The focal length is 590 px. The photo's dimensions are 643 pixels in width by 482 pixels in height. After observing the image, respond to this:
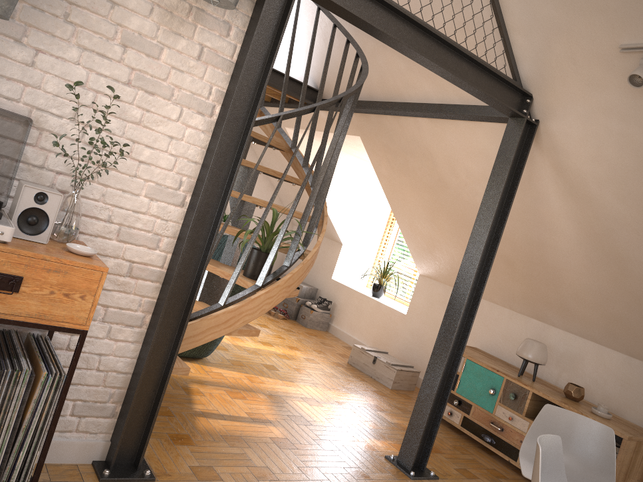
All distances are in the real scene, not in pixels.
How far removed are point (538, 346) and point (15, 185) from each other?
3.90m

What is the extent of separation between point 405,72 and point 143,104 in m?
2.54

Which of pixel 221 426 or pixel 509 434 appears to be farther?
pixel 509 434

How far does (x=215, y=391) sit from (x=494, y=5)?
305 cm

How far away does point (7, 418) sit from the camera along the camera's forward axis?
6.65ft

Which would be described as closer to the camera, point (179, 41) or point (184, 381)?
point (179, 41)

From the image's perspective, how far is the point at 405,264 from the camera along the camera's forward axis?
745cm

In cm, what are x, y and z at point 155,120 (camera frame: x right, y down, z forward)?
(-71, -52, 251)

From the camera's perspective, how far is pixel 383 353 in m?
6.16

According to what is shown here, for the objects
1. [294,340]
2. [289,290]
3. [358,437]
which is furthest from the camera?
[294,340]

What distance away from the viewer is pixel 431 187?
5.19 m

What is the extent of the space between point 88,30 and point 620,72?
2.64 meters

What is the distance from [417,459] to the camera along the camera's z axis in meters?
3.87

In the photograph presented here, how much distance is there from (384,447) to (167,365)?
1939 millimetres

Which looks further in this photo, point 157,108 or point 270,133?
point 270,133

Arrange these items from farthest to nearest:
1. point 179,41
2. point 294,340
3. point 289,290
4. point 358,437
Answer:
point 294,340, point 358,437, point 289,290, point 179,41

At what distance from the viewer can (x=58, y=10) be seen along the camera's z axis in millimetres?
2213

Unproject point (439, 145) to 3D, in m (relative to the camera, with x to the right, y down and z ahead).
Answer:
(0.96, -0.77, 4.71)

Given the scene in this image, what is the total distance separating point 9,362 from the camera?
205cm

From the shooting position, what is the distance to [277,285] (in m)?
3.28

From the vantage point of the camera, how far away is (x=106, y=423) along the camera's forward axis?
2696 millimetres

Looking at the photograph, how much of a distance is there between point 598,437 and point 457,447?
1.99 metres

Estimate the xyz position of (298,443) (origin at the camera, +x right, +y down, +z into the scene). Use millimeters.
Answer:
(-138, 1234, 3664)
